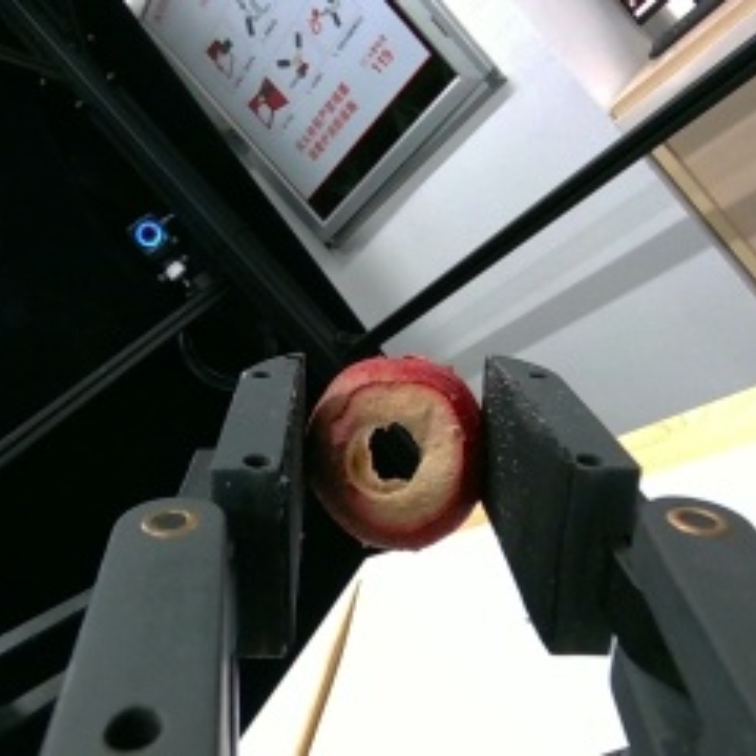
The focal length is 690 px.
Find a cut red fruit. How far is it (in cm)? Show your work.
Location: (423, 429)
Edges: (393, 360), (393, 546)
Apparent span = 546 - 360 = 186 px
True span ≈ 2.9 cm
Distance = focal length × true span / apparent span = 690 × 2.9 / 186 = 10.8 cm
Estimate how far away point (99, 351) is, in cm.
146.0
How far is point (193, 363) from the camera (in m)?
1.59
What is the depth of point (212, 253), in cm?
161.3
